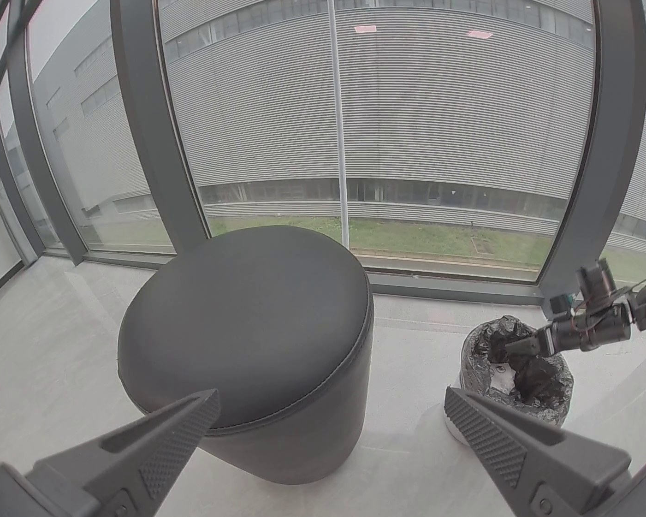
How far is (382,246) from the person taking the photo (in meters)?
0.867

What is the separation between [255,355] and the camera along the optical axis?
0.184m

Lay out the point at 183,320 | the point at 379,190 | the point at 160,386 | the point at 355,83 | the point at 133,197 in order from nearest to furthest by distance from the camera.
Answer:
the point at 160,386
the point at 183,320
the point at 355,83
the point at 379,190
the point at 133,197

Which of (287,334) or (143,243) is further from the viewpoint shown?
(143,243)

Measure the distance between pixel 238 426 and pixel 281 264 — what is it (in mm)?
177

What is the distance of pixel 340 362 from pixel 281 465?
191mm

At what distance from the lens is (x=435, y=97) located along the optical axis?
0.559 meters

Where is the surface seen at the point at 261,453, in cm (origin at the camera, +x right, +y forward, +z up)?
(-6.2, 18.9, -19.1)

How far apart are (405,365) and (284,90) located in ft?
2.926

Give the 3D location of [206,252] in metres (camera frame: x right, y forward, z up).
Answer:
(-0.171, 0.332, 0.009)

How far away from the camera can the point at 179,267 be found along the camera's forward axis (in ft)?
1.005

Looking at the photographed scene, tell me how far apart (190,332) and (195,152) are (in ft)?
2.847

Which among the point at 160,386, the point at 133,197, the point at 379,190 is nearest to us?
the point at 160,386

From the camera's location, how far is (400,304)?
32.40 inches

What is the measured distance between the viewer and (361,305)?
23.0 cm

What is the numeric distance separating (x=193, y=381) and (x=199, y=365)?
0.015 meters

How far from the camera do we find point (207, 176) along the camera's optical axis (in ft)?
2.878

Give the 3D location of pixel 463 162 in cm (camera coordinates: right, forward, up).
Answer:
(42.1, 63.4, 29.5)

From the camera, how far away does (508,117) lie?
52.0 cm

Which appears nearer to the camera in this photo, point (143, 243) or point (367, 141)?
point (367, 141)

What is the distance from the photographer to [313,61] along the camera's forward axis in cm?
58.1

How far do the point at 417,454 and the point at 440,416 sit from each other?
115 mm

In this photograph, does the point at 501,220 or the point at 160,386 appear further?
the point at 501,220
